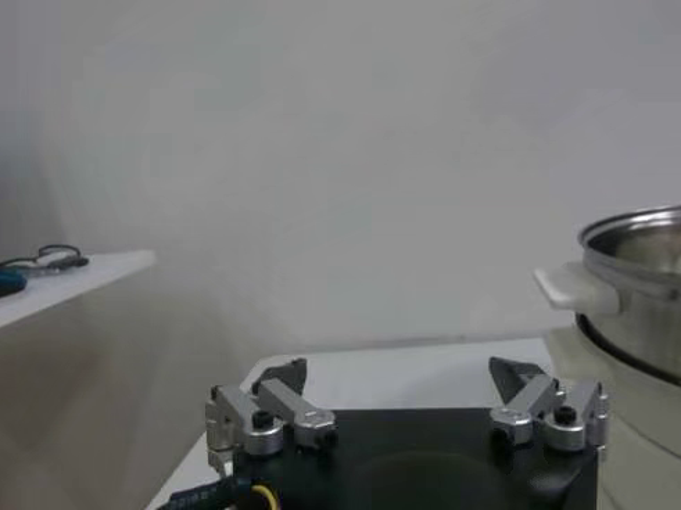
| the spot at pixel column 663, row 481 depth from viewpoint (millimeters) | 284 |
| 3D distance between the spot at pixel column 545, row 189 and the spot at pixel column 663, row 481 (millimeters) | 453 |
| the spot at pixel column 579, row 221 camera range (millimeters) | 652 |
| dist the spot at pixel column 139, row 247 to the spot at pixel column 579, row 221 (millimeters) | 710 |
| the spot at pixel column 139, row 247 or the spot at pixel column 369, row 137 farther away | spot at pixel column 139, row 247 |
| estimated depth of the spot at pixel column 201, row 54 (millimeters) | 709 |
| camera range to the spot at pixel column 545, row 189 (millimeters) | 652 |
